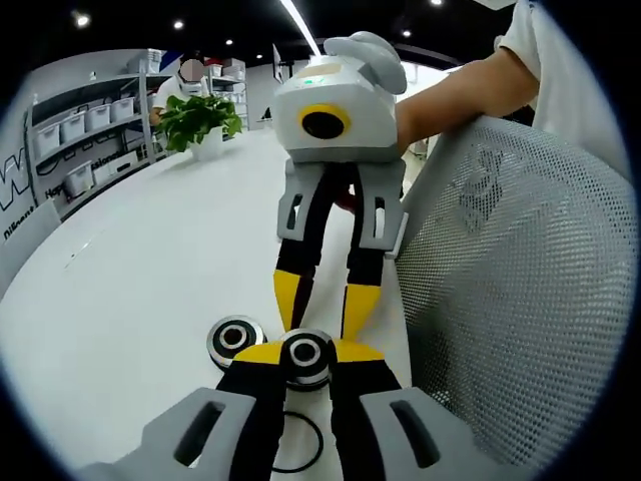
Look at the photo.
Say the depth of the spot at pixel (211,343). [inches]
approximately 4.8 in
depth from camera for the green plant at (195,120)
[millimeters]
approximately 593 mm
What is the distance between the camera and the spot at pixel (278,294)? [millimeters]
approximately 147 mm
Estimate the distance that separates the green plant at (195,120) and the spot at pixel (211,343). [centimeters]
approximately 79.8 cm
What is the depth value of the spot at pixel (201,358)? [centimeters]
approximately 12.9 cm
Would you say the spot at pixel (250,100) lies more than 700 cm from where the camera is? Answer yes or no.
no
